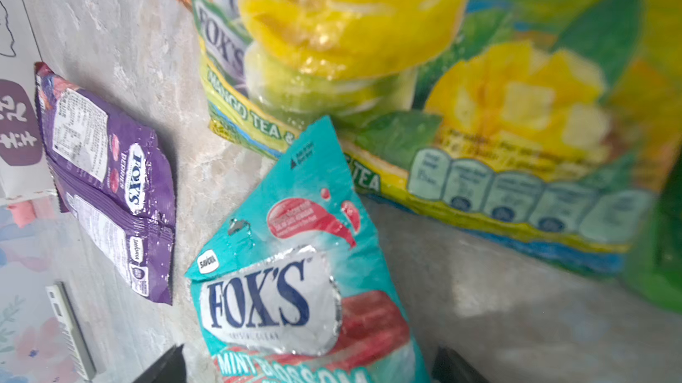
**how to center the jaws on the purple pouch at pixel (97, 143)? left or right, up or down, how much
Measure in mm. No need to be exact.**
Left: 160 millimeters and up: 34 millimeters

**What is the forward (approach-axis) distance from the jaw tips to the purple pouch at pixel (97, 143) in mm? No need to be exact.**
138 millimeters

